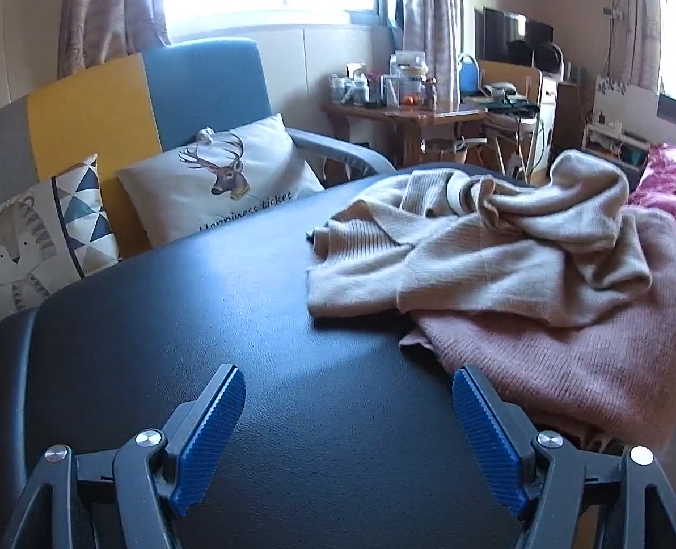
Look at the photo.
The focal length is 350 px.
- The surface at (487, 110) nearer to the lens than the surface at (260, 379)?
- No.
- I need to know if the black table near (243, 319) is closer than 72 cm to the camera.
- Yes.
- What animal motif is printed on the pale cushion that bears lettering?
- The cushion bears a print of a deer's head with antlers.
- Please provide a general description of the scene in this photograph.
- The photograph shows a furnished room in which folded or loosely piled knitted fabric lies on a smooth black surface, with a gripper's two jaws visible in the foreground. A seat with a multicoloured backrest and decorative cushions stands behind the surface. Further back, there are curtained windows and a wooden table holding assorted containers.
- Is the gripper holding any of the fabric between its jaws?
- No, it is not.
